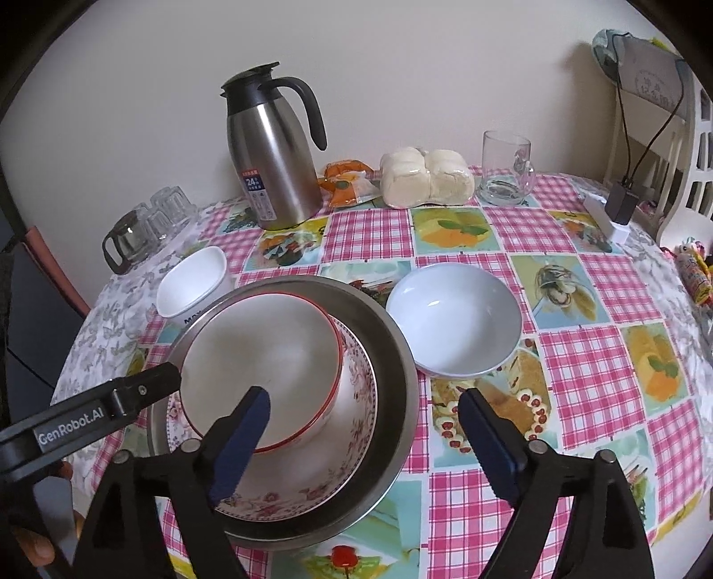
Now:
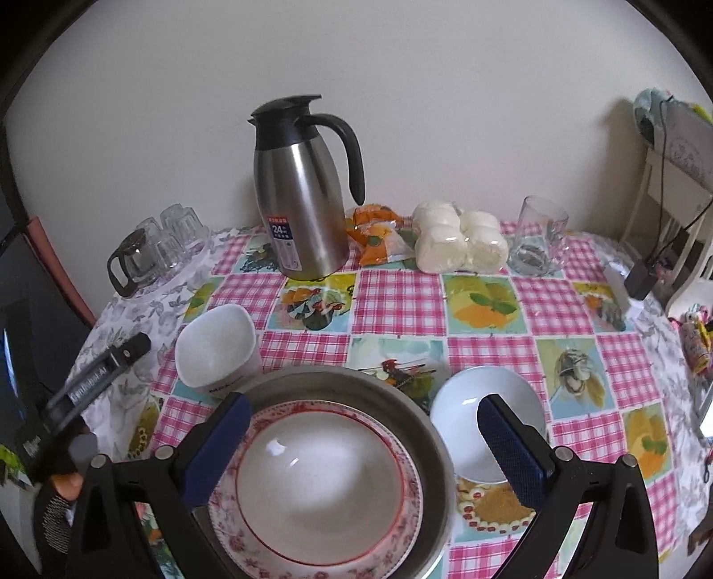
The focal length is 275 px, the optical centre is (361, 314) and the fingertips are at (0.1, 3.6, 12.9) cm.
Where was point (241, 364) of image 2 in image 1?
[210, 289]
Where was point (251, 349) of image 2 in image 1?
[220, 275]
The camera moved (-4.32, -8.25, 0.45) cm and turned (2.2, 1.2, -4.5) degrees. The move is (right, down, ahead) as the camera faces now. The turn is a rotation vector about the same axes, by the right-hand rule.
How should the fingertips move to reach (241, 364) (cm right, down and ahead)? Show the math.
In image 1: (210, 289)
Lens distortion: too large to triangulate
Estimated depth ~ 26.1 cm
Right of the camera ~ -12.4 cm
Down from the camera ~ 5.3 cm
From the fingertips = (right, down, depth) - fingertips = (-12.4, 5.3, 26.1) - (0.1, 3.6, 12.9) = (-12.5, 1.7, 13.2) cm
Between the fingers? no
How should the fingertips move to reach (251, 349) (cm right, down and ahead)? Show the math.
In image 1: (220, 275)
Lens distortion: too large to triangulate
Estimated depth ~ 27.2 cm
Right of the camera ~ -11.6 cm
Down from the camera ~ 3.7 cm
From the fingertips = (right, down, depth) - fingertips = (-11.6, 3.7, 27.2) - (0.1, 3.6, 12.9) = (-11.7, 0.1, 14.3) cm
Between the fingers? no
